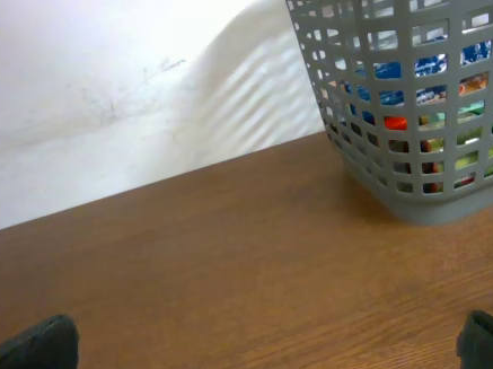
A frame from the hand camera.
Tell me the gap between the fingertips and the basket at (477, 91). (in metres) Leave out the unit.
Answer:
0.262
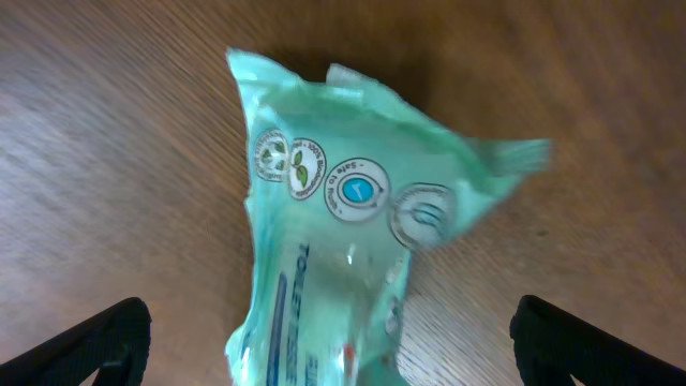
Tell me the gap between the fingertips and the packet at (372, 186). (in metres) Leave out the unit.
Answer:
0.041
